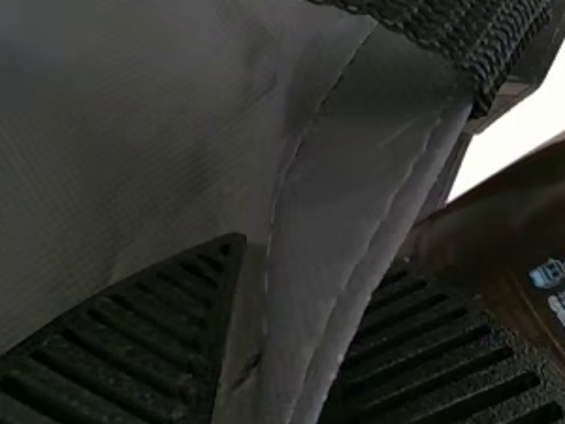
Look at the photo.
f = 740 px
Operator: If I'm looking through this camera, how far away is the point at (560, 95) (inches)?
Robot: 18.6 inches
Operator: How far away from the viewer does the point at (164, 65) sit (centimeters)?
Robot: 21.7 centimeters
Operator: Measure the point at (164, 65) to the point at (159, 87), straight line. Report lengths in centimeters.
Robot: 0.7 centimeters
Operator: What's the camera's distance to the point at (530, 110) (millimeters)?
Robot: 457 millimeters
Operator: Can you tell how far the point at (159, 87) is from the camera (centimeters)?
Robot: 21.6 centimeters
